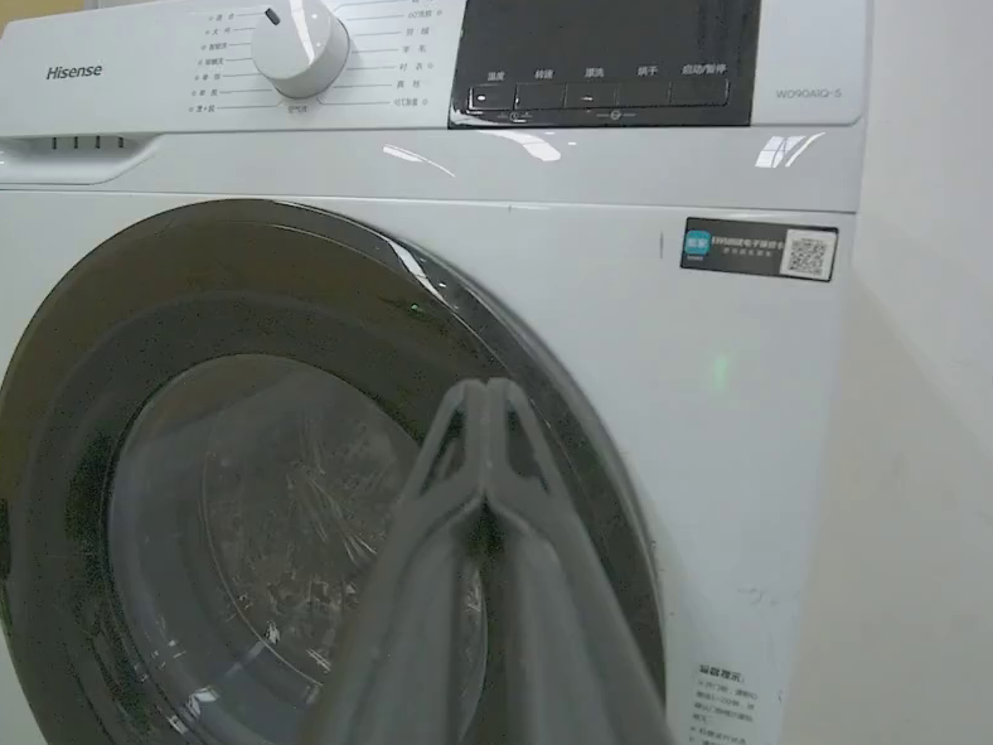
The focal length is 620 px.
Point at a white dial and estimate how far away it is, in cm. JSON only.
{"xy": [300, 40], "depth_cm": 34.7}
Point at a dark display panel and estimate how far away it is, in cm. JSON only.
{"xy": [610, 40], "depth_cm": 31.0}
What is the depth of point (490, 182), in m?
0.331
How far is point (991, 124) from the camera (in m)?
0.643
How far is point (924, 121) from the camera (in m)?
0.664
